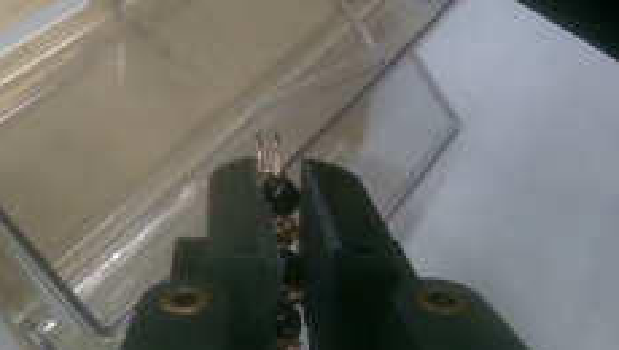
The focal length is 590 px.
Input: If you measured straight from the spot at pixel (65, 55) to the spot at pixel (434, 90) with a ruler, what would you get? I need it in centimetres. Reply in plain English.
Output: Around 21.3 cm.
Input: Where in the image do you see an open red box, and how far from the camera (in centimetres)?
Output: I can't tell, because I don't see any open red box.
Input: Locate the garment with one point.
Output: The camera can't see the garment from here.
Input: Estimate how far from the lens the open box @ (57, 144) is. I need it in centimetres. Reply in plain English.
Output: 22.9 cm, roughly.
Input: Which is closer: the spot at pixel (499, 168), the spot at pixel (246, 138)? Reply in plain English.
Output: I'd say the spot at pixel (246, 138).
